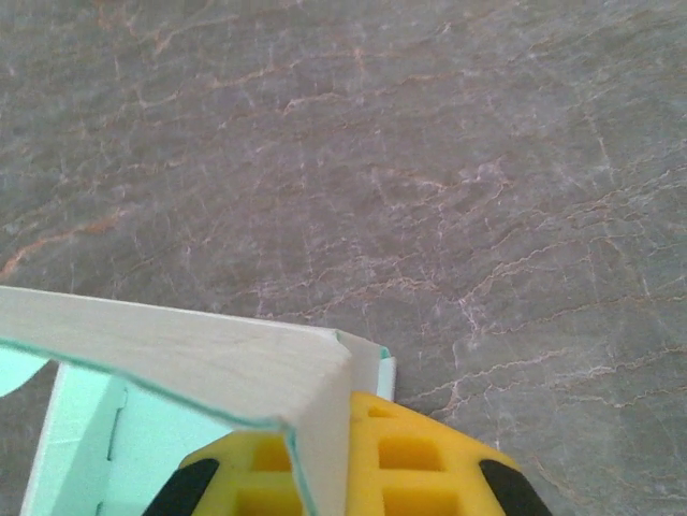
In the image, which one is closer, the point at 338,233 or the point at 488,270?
the point at 488,270

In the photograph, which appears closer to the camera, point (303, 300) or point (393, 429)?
point (393, 429)

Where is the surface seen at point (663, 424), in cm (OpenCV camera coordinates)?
(14.7, 7.9, 19.3)

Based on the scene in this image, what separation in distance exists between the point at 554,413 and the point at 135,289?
245 mm

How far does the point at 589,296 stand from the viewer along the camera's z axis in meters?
0.219

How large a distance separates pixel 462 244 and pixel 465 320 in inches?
1.74

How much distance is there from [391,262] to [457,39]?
0.178 m

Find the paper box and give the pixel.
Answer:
(194,360)

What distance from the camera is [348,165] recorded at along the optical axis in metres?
0.272

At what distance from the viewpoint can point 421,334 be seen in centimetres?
22.4

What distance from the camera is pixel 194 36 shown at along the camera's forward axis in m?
0.342

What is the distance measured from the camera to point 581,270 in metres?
0.225

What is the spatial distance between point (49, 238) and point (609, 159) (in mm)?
365

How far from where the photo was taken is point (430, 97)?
283mm

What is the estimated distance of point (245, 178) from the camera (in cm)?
28.0

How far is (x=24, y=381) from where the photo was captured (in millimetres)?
245

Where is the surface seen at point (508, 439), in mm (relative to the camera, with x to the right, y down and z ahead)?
(77, 88, 200)

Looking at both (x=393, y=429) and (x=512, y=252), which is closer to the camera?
(x=393, y=429)
